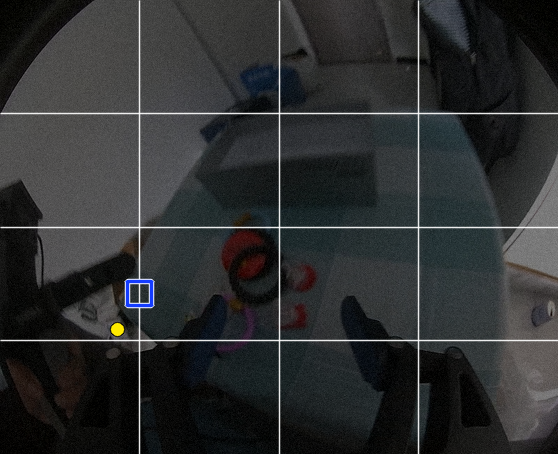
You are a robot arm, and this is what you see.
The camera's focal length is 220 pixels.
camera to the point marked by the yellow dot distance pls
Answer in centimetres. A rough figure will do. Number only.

70

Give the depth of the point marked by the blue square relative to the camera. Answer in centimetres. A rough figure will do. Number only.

24

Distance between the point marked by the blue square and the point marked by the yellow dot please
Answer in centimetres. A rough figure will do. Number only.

80

